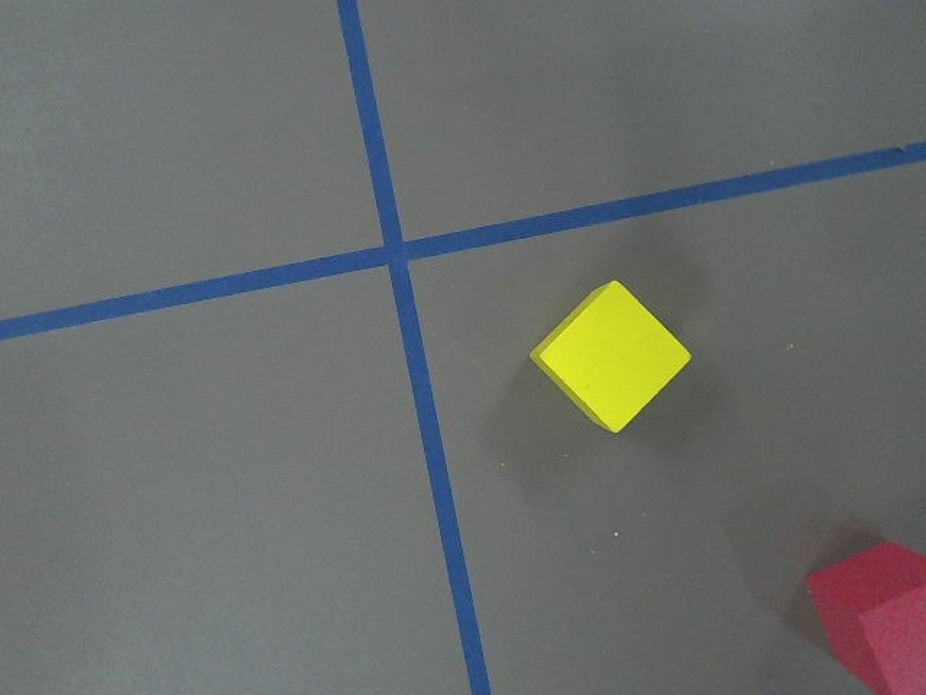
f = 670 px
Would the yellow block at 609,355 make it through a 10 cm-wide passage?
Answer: yes
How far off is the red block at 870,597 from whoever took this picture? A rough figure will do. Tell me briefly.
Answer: 31 cm, roughly.
